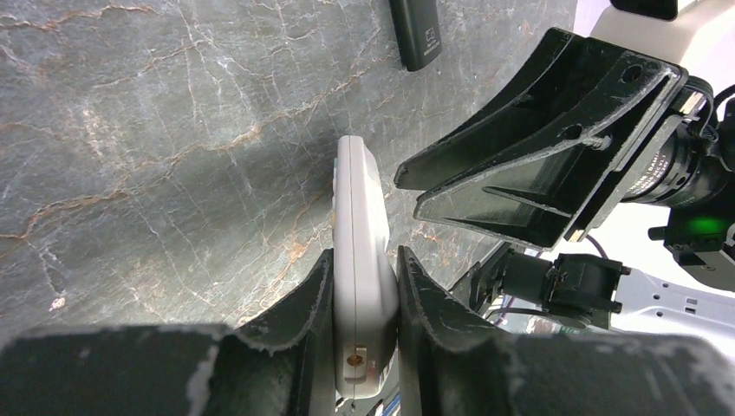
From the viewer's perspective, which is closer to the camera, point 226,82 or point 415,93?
point 226,82

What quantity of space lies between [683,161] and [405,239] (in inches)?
7.26

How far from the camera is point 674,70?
15.5 cm

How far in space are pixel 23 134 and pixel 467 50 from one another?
12.07 inches

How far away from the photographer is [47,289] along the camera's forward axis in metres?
0.122

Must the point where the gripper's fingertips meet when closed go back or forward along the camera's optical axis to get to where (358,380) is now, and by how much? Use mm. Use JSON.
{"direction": "back", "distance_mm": 44}

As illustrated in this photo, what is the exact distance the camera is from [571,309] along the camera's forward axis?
0.450 m

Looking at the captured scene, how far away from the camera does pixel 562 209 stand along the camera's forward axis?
18.7cm

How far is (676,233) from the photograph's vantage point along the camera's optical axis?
0.252 metres

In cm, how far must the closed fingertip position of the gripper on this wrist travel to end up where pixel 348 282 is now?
4.2

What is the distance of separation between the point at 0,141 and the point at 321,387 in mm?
114

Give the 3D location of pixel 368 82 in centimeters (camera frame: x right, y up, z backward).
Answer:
(-0.3, 7.7, -22.9)

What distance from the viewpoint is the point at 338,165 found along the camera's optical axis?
17.7 cm

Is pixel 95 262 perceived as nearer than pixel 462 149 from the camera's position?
Yes

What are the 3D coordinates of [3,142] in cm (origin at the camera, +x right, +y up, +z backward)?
(-10.6, 1.9, -10.7)

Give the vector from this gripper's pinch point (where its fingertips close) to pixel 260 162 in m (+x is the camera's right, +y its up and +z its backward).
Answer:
(-0.052, 0.041, -0.029)

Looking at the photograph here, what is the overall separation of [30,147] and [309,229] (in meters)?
0.126

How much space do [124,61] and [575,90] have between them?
0.203 meters

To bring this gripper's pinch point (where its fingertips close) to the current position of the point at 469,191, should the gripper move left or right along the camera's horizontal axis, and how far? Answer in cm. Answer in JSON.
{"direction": "right", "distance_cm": 4.8}

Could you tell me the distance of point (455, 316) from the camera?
81 millimetres

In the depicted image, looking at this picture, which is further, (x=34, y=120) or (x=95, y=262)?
(x=95, y=262)

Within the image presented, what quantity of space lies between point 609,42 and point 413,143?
0.445 feet

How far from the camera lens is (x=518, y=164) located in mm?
173

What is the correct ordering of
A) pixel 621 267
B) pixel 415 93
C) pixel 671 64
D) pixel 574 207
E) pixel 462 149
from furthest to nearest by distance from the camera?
pixel 621 267
pixel 415 93
pixel 462 149
pixel 574 207
pixel 671 64

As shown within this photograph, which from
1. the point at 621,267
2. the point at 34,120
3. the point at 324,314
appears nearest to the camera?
the point at 324,314

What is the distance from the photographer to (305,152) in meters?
0.200

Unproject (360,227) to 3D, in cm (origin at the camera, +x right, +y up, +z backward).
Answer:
(-0.5, -0.6, -13.0)
